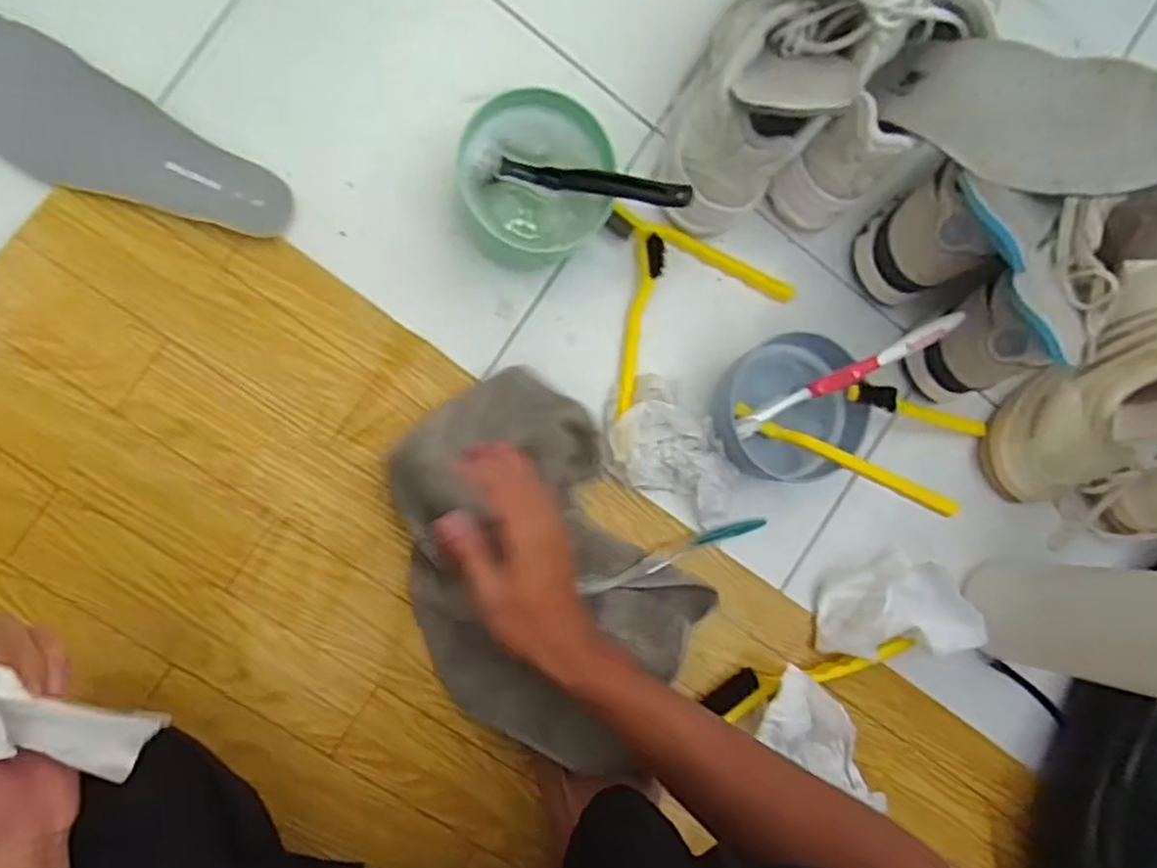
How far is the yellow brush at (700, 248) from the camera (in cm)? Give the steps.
Opposite edges: (612, 214), (795, 295)
Real span across the line of sight: about 15.6 cm
Apparent span = sqrt((795 - 612)^2 + (295 - 214)^2) = 200 px
Focal length: about 710 px
Depth = focal length * real span / apparent span = 710 * 15.6 / 200 = 55.4 cm
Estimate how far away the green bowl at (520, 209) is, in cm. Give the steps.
Opposite edges: (533, 87), (533, 271)
Real span across the line of sight: about 13.3 cm
Apparent span = 271 - 87 = 184 px
Depth = focal length * real span / apparent span = 710 * 13.3 / 184 = 51.3 cm
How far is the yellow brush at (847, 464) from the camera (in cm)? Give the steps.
Opposite edges: (736, 413), (957, 516)
Real span across the line of sight: about 18.3 cm
Apparent span = sqrt((957 - 736)^2 + (516 - 413)^2) = 244 px
Depth = focal length * real span / apparent span = 710 * 18.3 / 244 = 53.2 cm
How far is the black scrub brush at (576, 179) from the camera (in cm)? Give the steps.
Opposite edges: (489, 168), (693, 197)
Real span across the line of sight: about 14.5 cm
Apparent span = sqrt((693 - 489)^2 + (197 - 168)^2) = 206 px
Depth = focal length * real span / apparent span = 710 * 14.5 / 206 = 50.0 cm
